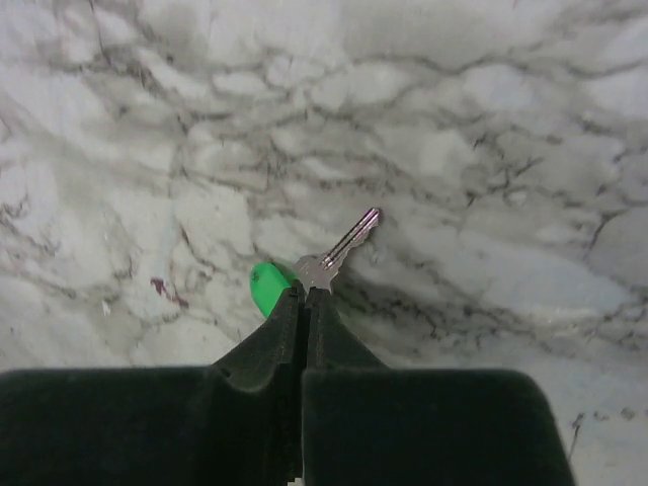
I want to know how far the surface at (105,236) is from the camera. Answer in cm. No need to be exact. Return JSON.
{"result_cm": 21}
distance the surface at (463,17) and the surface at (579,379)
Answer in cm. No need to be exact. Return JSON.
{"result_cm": 13}
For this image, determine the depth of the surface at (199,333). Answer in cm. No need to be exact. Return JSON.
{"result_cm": 20}
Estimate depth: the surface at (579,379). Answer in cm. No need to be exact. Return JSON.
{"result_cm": 14}
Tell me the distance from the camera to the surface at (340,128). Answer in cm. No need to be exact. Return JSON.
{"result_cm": 15}
